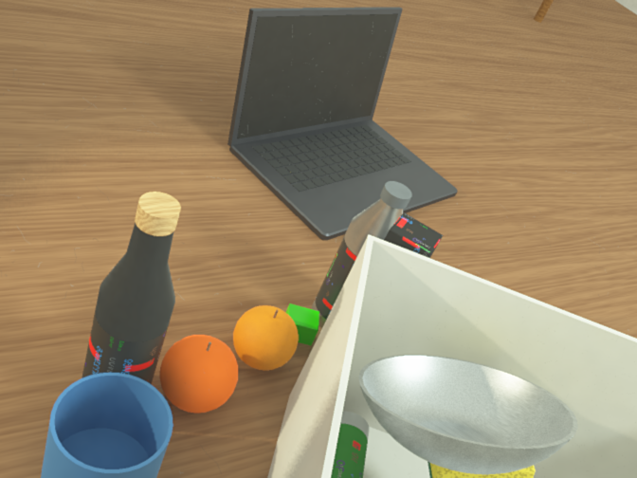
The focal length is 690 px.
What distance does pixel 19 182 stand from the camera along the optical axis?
0.815 meters

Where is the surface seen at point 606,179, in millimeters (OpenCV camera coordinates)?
(585, -120, 1402)

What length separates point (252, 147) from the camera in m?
1.022

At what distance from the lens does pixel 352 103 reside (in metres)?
1.162

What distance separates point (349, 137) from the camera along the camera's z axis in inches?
45.14

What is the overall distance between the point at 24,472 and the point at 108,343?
0.414ft

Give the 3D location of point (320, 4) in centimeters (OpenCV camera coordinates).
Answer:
(0.6, -55.4, 163.2)

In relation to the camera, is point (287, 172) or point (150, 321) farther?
point (287, 172)

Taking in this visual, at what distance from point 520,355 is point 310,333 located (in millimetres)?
236

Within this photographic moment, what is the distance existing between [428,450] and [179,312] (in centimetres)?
37.3

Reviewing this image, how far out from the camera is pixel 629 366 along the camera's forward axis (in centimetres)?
60.5

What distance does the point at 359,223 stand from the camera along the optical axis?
2.382ft

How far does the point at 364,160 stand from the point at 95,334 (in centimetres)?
63.4

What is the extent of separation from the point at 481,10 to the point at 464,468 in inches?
72.66

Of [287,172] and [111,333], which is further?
[287,172]

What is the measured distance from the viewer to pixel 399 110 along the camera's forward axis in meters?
1.324

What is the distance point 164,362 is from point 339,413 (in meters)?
0.259

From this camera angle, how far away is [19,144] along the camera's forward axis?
869 millimetres

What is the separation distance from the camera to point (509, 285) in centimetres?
99.2

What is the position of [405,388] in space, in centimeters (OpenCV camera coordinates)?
(7.0, 12.0, 55.7)
